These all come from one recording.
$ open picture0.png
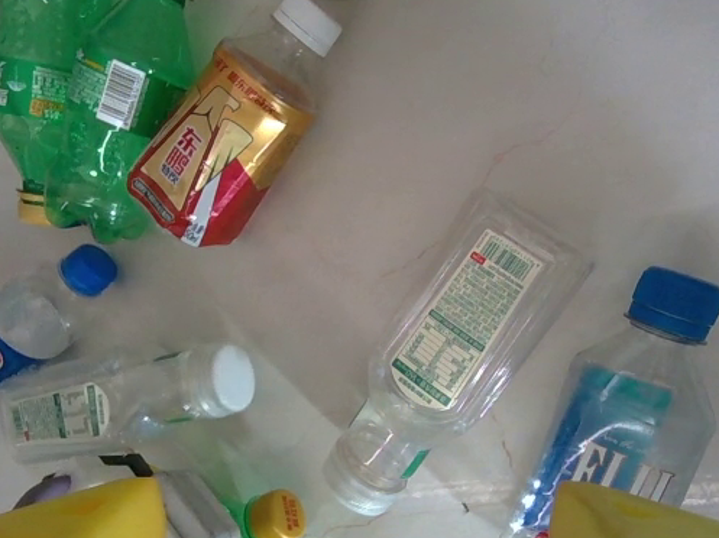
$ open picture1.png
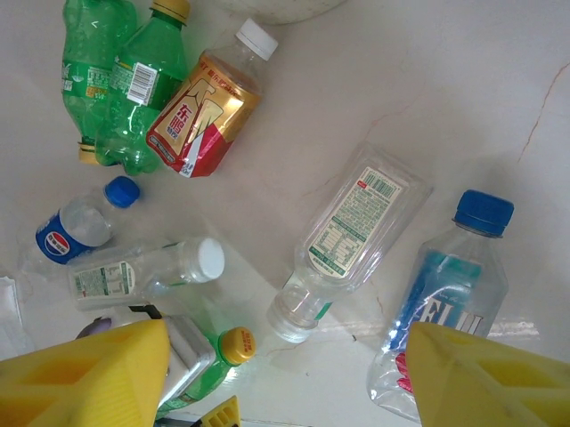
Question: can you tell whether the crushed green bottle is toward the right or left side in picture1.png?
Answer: left

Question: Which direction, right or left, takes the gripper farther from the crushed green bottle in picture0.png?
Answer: right

